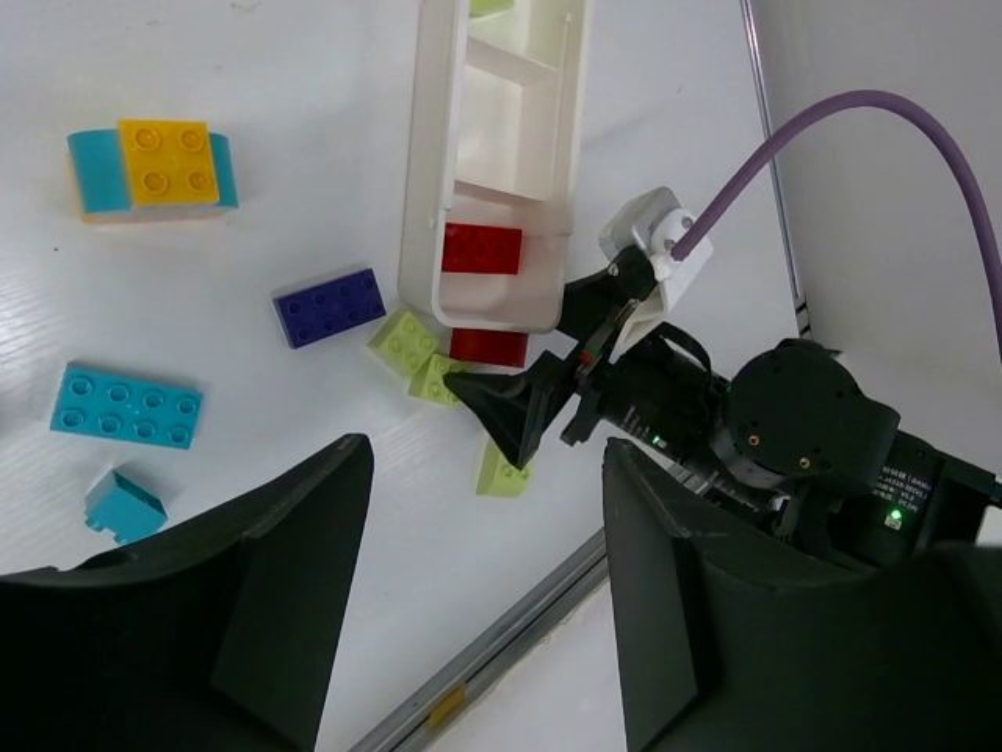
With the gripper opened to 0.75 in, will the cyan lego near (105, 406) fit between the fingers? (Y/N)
N

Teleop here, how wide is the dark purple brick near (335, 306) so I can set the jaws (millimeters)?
about 31 mm

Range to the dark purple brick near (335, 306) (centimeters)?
about 37.6 cm

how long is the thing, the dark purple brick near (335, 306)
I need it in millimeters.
about 63 mm

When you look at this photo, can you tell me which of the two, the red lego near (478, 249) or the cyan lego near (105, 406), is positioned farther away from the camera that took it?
the red lego

